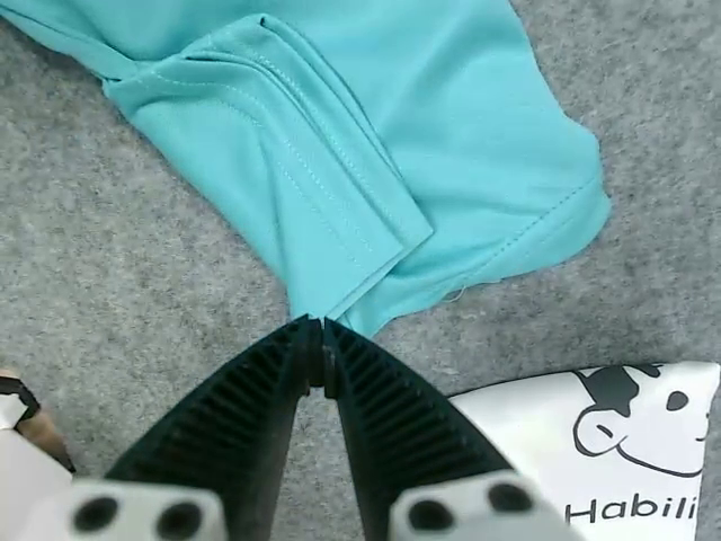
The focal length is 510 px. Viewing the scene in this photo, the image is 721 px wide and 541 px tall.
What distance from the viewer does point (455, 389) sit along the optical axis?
253mm

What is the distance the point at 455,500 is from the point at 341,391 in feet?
0.14

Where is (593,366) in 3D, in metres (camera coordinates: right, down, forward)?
(0.116, 0.051, 0.251)

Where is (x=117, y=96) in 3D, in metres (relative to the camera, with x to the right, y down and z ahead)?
(-0.086, -0.060, 0.185)

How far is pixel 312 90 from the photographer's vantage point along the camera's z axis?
190 millimetres

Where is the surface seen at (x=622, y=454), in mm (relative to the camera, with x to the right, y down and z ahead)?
(123, 88, 236)

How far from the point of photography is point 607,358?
0.25 m

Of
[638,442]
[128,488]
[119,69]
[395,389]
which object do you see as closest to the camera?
[128,488]

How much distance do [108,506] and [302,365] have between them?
0.05 meters

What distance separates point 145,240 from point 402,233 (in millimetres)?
109

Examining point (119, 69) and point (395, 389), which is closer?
point (395, 389)

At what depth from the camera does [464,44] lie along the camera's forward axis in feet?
0.61

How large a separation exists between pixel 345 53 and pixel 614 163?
11.7 centimetres

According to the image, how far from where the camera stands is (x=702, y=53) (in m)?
0.19

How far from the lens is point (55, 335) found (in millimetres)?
236

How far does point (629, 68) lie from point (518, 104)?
4.3cm

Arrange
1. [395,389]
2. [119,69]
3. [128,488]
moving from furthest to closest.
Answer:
1. [119,69]
2. [395,389]
3. [128,488]

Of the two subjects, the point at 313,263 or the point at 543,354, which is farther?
the point at 543,354

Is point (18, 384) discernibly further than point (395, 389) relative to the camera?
Yes

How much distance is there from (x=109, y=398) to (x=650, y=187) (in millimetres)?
265

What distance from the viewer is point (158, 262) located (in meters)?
0.22

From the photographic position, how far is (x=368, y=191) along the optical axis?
7.92 inches

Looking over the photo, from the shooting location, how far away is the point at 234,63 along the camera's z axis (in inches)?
7.24
